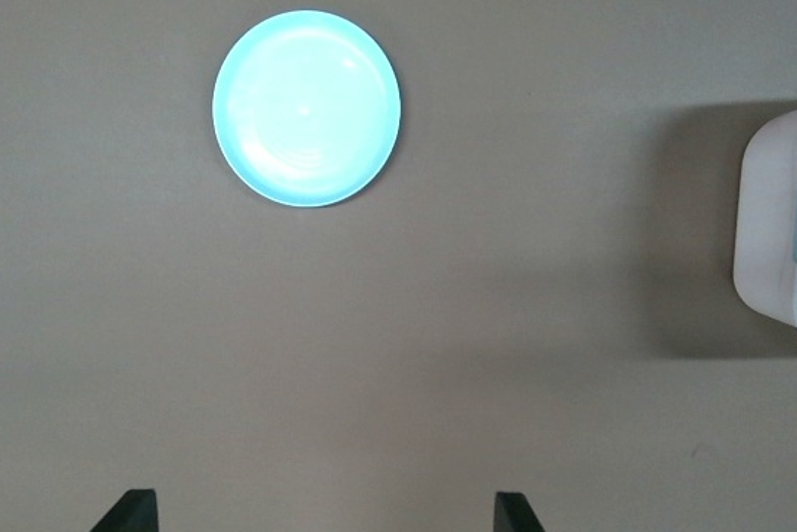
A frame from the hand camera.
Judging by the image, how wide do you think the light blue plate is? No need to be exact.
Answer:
18 cm
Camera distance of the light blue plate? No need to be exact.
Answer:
56 cm
